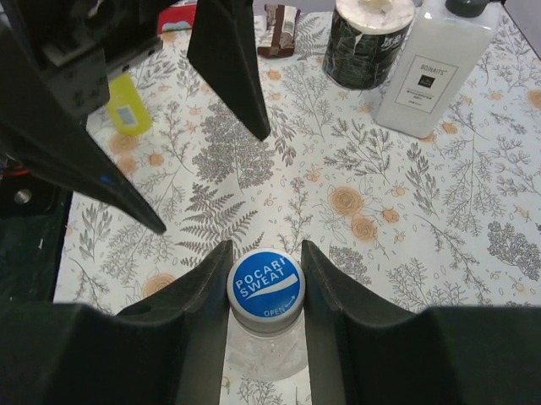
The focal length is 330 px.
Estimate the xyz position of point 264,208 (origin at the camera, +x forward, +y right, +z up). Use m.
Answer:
(0.402, -0.008, -0.003)

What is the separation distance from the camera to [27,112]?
116 millimetres

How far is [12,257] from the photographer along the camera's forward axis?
0.37m

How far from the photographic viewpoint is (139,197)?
0.17 meters

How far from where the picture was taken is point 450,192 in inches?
16.33

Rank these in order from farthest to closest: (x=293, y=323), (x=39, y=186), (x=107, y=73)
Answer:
1. (x=39, y=186)
2. (x=107, y=73)
3. (x=293, y=323)

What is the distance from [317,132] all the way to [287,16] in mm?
233

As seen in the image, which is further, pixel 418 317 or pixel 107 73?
pixel 107 73

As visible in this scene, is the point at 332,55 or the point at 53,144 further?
the point at 332,55

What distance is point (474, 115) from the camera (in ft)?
1.56

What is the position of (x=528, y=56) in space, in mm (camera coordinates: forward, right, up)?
(534, 419, 243)

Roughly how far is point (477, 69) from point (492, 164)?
0.606 feet

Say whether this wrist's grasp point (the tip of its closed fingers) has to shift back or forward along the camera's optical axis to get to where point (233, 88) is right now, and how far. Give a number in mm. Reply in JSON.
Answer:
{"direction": "forward", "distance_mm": 61}

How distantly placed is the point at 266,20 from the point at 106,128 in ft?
1.06

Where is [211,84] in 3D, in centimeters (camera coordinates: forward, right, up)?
(22.4, -4.0, 8.2)

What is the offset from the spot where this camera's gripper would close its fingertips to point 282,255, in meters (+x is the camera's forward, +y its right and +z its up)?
(-0.022, 0.006, 0.000)

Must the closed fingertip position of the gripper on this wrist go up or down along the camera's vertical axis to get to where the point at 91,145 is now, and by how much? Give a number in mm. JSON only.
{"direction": "up", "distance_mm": 45}

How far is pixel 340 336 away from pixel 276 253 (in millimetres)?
63

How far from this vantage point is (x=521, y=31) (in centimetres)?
58.8

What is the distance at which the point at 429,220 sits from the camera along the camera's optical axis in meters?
0.40

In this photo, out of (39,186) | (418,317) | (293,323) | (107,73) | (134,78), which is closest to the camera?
(418,317)

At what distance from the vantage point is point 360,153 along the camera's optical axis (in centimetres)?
44.1

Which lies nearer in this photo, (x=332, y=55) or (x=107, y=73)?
(x=107, y=73)

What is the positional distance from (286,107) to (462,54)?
22.4 cm

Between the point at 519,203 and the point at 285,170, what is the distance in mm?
295

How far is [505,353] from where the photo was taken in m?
0.03

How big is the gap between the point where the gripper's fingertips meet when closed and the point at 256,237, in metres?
0.24
